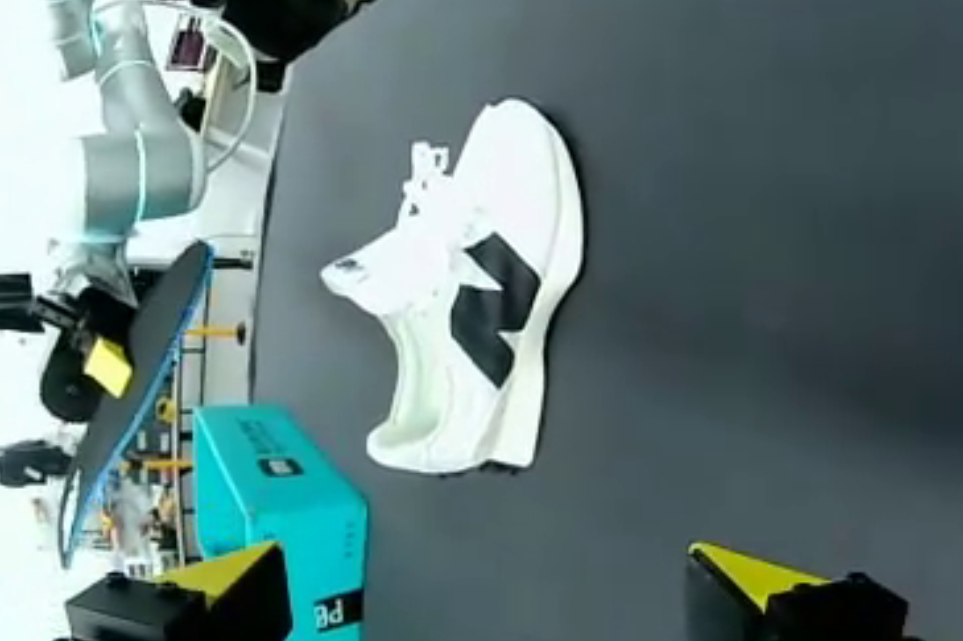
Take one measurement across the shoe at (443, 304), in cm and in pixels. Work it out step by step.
Physical size ≈ 27.7 cm
Endpoints: (403, 468), (492, 107)
Size in pixels = √((492 − 403)² + (468 − 107)²) = 372 px
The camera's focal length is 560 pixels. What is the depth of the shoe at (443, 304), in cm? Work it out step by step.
Depth = focal length × physical size / size in pixels = 560 × 27.7 / 372 = 41.7 cm
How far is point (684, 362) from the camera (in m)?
0.330
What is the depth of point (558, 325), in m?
0.418
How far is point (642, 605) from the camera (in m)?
0.341
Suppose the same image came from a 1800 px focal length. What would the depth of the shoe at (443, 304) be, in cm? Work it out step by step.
Depth = focal length × physical size / size in pixels = 1800 × 27.7 / 372 = 134.0 cm
